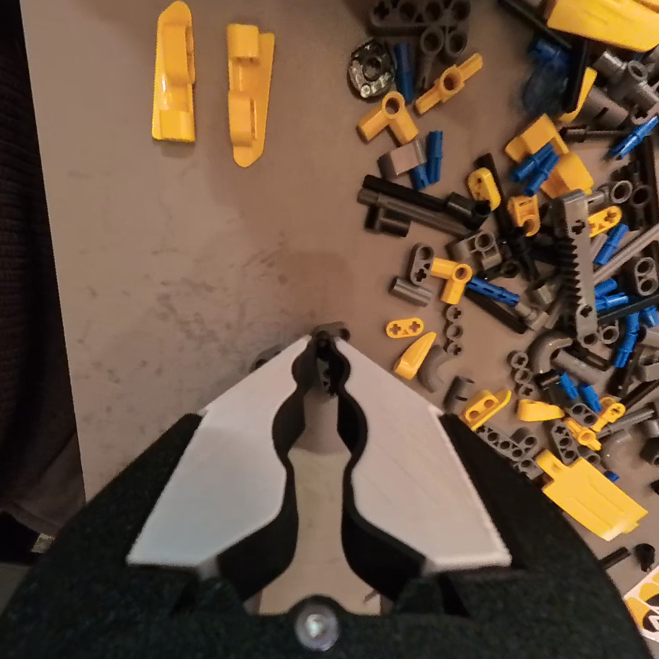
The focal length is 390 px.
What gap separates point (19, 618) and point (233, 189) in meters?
0.139

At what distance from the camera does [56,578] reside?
2.22 inches

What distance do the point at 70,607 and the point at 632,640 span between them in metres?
0.081

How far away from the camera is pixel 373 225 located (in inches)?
5.97

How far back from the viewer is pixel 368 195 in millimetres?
151

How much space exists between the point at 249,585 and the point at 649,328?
188 millimetres

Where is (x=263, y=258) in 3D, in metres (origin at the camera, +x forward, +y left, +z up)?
(0.161, 0.026, 0.027)

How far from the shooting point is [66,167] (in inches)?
5.93

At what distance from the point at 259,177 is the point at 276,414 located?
0.097 metres

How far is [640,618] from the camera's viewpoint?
22.1 cm

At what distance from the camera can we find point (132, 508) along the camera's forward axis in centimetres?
6.9

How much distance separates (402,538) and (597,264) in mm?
150

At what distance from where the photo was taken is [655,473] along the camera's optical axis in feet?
0.631

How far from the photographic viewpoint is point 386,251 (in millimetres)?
161

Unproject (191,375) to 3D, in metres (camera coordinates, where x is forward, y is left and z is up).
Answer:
(0.173, 0.062, -0.022)

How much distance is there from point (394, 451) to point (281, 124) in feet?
0.401

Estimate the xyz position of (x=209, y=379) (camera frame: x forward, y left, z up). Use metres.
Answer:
(0.174, 0.054, -0.023)

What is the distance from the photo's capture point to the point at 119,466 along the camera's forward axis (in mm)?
185
